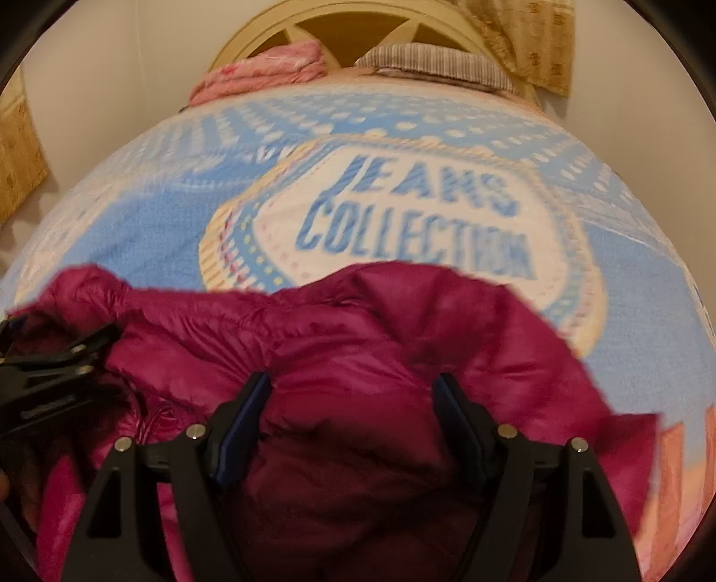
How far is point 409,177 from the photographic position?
0.239 meters

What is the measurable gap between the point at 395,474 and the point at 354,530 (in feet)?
0.081

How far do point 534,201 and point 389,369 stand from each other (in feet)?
0.828

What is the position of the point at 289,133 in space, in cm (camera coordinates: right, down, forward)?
(-9.0, -26.0, 35.1)

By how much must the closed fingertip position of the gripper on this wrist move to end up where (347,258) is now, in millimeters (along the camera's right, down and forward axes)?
(-2, -64, 38)

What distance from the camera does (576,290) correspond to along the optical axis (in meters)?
0.148

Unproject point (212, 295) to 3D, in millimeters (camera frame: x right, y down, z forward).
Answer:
(-73, -5, 133)

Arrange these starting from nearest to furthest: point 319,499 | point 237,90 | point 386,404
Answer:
1. point 319,499
2. point 386,404
3. point 237,90

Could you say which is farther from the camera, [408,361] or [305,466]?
[408,361]

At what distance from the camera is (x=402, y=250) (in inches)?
6.72

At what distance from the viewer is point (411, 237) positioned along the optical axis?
179 millimetres

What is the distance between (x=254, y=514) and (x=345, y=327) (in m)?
0.082

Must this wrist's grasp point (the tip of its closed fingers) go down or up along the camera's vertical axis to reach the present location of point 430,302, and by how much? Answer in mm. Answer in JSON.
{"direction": "up", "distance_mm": 37}

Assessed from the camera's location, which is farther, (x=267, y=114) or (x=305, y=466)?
(x=267, y=114)

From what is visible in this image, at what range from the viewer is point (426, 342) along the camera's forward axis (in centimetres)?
11.2

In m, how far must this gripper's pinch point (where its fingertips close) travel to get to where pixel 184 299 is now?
0.098

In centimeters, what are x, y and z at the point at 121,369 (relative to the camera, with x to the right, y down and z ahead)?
(-11.2, 3.2, 9.7)

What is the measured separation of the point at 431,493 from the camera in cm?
7.5

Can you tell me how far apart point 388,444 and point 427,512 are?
0.030 m

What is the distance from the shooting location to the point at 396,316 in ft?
0.376

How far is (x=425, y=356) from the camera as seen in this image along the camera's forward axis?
111 millimetres

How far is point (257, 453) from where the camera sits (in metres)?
0.085

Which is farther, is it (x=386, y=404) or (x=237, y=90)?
(x=237, y=90)

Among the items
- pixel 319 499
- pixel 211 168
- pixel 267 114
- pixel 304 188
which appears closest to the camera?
pixel 319 499

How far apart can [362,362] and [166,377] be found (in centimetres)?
9.0

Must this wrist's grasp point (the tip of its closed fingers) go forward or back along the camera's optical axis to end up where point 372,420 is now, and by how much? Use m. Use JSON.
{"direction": "back", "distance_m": 0.041}
